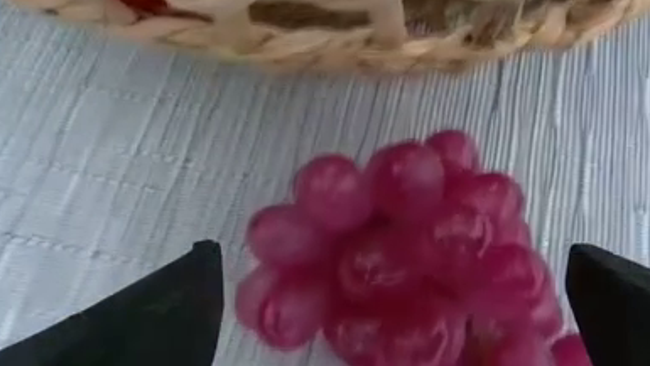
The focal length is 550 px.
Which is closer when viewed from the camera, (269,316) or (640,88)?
(269,316)

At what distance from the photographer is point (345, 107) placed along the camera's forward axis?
0.19 meters

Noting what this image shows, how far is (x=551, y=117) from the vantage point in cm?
18.8

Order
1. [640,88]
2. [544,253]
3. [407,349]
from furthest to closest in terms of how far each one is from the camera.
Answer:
[640,88] > [544,253] > [407,349]

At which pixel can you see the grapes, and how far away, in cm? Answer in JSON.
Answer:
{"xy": [424, 287], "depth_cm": 12.1}

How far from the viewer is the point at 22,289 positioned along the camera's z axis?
0.17 metres

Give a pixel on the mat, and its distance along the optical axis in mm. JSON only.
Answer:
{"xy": [21, 220], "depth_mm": 174}

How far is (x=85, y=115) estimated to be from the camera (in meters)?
0.19

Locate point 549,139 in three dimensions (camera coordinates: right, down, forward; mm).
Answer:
(78, -15, 185)

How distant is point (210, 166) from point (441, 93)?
3.30 inches

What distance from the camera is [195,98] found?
0.19 m

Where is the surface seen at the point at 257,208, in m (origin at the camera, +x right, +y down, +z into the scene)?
(-0.021, 0.008, 0.176)

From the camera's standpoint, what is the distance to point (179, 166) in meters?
0.18

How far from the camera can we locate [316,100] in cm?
19.1

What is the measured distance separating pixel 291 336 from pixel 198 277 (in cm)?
4.8

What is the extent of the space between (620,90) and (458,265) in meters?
0.12

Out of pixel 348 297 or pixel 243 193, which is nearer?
pixel 348 297

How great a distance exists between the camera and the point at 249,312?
0.14 meters

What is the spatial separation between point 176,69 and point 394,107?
0.256ft
